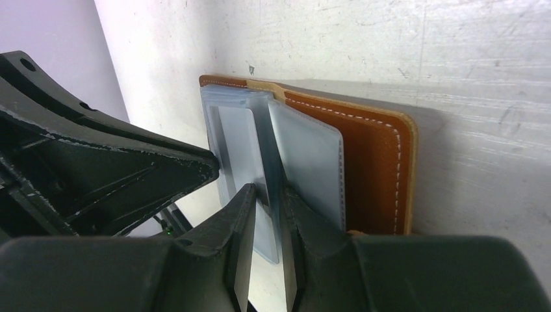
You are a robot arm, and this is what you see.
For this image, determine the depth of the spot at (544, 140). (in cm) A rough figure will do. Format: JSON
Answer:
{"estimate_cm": 6}
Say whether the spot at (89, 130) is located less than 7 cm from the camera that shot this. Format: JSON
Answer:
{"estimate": false}
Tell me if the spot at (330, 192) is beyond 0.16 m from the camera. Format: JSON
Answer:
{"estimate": false}
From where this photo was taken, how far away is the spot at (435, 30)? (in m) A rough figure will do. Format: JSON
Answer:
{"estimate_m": 0.07}
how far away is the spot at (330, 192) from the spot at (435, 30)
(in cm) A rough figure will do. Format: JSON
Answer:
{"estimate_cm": 6}
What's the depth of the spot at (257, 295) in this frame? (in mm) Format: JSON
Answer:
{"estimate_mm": 249}
